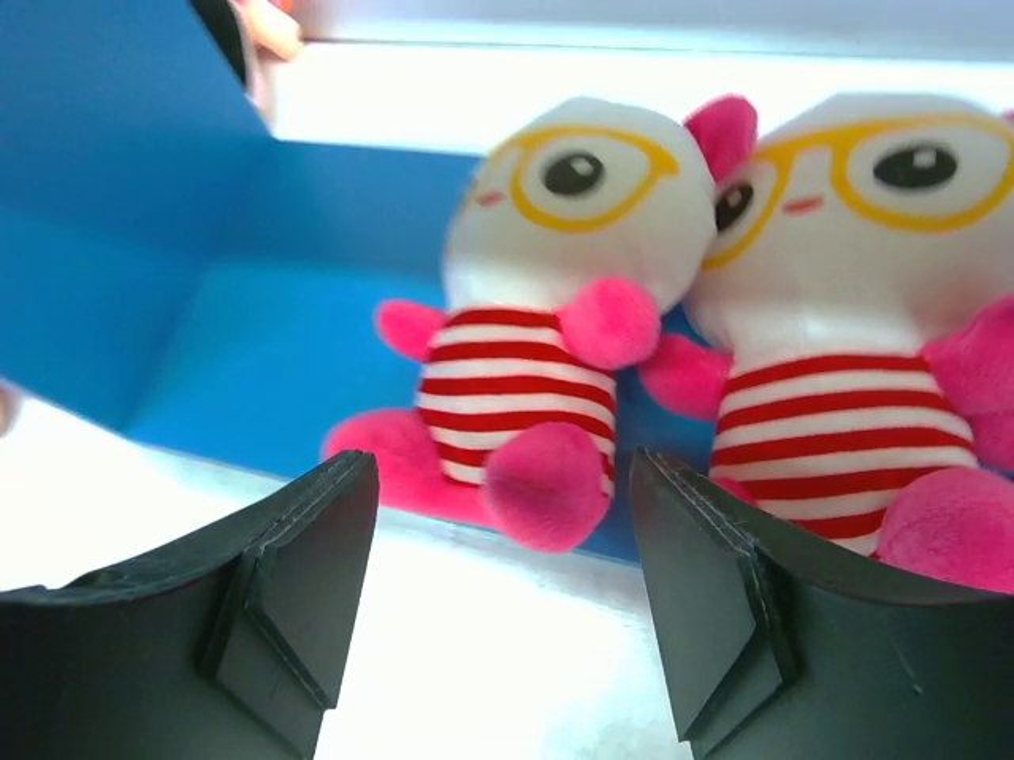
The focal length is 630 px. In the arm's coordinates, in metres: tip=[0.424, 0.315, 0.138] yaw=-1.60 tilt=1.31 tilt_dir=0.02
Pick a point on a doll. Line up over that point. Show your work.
Doll: pixel (582, 230)
Where the gripper would land: (514, 492)
Error right in the image: about 0.024 m
Error up in the image: about 0.089 m
Image right, in the arm's axes = (cos(yaw), sin(yaw)) = (cos(-1.60), sin(-1.60)) = (-0.029, -1.000)
Image up, in the arm's axes = (-sin(yaw), cos(yaw)) = (1.000, -0.029)
Move = error right * image right + error up * image up = 0.024 * (-0.029, -1.000) + 0.089 * (1.000, -0.029) = (0.088, -0.027) m
Goal = tip + move = (0.424, 0.315) + (0.088, -0.027) = (0.512, 0.288) m
Distance to move = sqrt(0.088^2 + (-0.027)^2) = 0.092 m
Lined up to begin with (within 0.02 m)? 0.092 >= 0.02, so no
